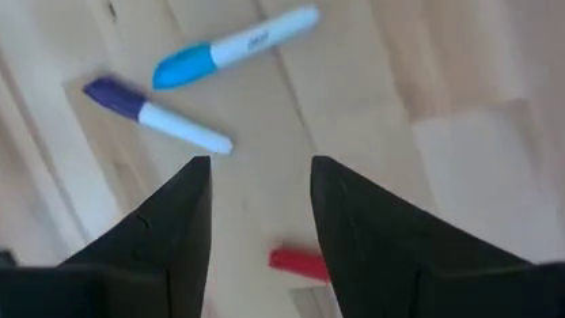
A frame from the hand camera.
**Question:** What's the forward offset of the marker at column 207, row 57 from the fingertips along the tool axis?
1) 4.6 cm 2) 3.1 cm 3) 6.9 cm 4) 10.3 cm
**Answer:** 4

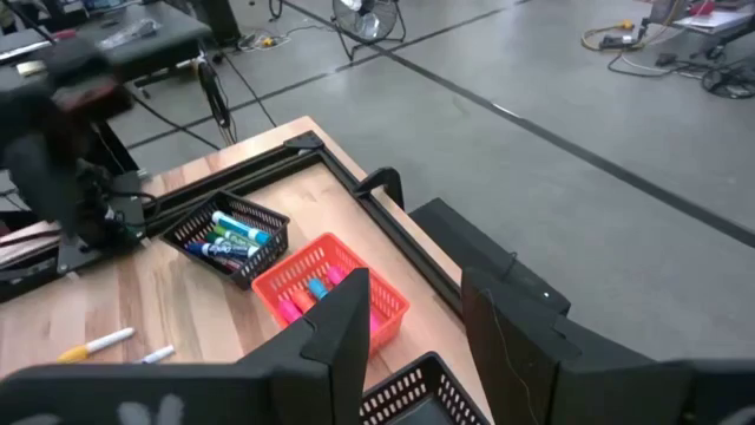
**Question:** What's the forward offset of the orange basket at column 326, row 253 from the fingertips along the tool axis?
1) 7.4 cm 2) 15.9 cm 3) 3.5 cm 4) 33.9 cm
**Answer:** 4

